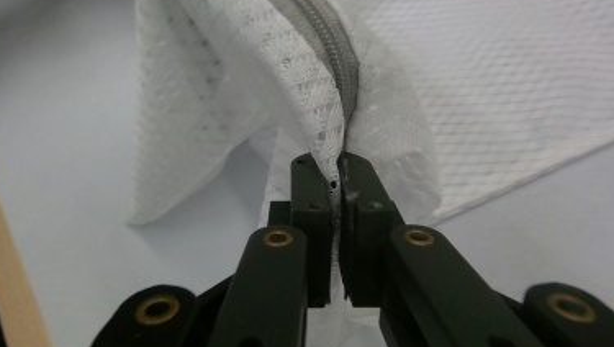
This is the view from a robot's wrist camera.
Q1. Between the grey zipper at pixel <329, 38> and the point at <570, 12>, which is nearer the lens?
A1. the grey zipper at pixel <329, 38>

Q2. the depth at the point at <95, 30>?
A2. 11.3 inches

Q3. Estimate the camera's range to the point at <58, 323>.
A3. 7.2 inches

